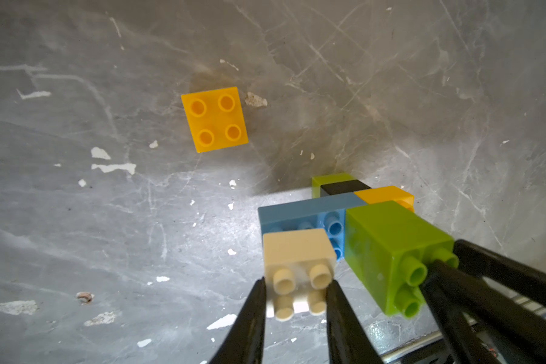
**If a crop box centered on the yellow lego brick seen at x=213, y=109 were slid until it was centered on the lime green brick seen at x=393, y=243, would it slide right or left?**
right

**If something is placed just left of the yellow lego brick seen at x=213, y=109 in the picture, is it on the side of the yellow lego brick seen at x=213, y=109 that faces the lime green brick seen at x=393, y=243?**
no

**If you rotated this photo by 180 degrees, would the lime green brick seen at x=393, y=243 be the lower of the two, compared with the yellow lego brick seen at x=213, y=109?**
no

